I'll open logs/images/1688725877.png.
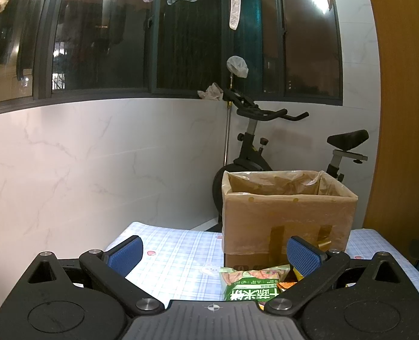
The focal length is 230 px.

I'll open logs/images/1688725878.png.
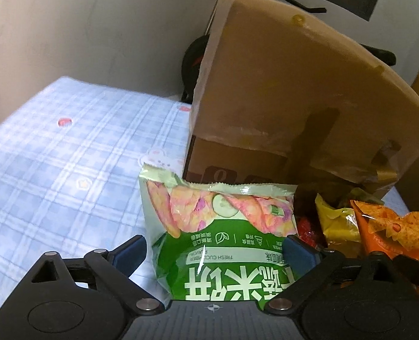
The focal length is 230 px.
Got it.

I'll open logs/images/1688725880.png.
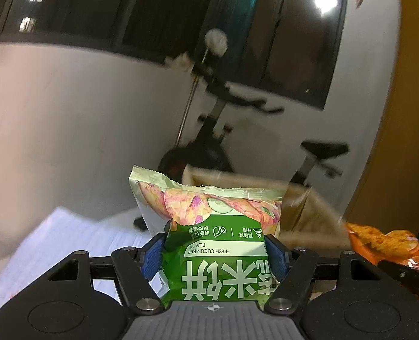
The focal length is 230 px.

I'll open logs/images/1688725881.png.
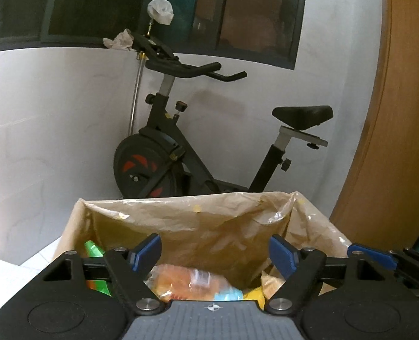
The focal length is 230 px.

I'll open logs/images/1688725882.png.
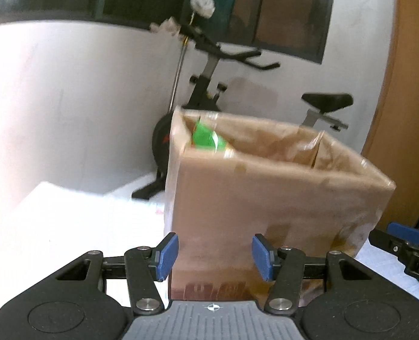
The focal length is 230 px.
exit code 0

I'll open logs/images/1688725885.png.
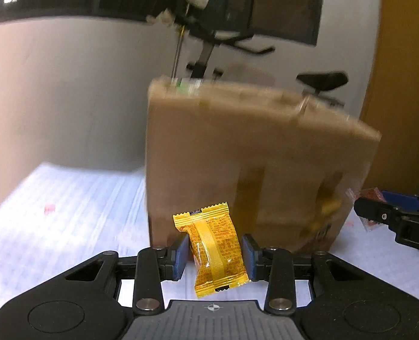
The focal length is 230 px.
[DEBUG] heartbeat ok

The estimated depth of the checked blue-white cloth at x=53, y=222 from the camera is 13.0 inches.
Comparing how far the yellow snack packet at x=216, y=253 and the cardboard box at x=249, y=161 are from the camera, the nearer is the yellow snack packet.
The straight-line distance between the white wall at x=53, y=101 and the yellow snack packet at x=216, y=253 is 42.0 inches.
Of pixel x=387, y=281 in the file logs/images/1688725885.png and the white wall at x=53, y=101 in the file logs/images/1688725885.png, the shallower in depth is pixel x=387, y=281 in the file logs/images/1688725885.png.
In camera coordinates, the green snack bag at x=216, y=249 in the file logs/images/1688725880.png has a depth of 4.7 inches.
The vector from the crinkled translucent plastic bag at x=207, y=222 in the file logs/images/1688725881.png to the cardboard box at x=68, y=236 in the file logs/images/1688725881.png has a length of 6.0 inches.
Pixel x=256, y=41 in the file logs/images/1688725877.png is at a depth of 69.5 inches.
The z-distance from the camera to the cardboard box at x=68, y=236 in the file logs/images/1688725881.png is 6.5 inches.
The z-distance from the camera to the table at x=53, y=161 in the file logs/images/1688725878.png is 9.4 inches.
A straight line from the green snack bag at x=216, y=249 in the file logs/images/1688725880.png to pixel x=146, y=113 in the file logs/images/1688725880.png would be 51.9 inches long.
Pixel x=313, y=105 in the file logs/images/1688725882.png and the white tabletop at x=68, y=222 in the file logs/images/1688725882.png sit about 38.7 inches from each other.
